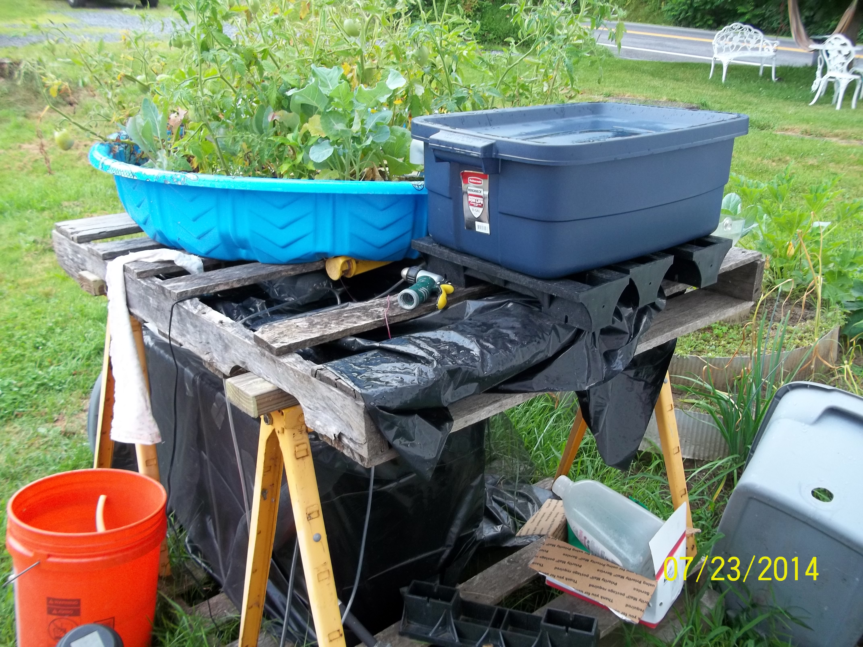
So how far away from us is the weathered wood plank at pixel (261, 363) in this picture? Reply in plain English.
The camera depth at the weathered wood plank at pixel (261, 363) is 1.92 meters.
